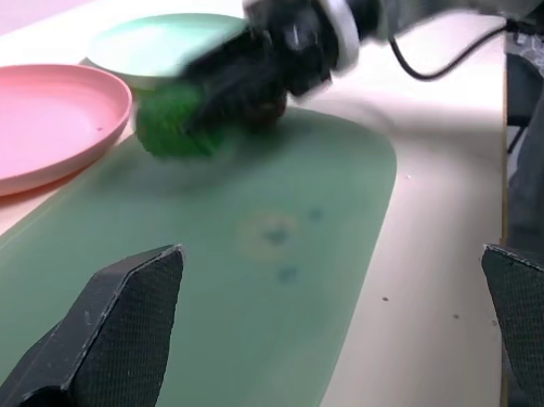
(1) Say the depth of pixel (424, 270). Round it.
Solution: 0.24m
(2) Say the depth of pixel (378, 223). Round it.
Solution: 0.27m
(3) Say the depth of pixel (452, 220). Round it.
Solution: 0.27m
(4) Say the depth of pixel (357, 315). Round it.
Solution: 0.22m
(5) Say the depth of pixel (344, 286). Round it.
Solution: 0.23m
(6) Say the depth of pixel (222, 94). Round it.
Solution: 0.26m
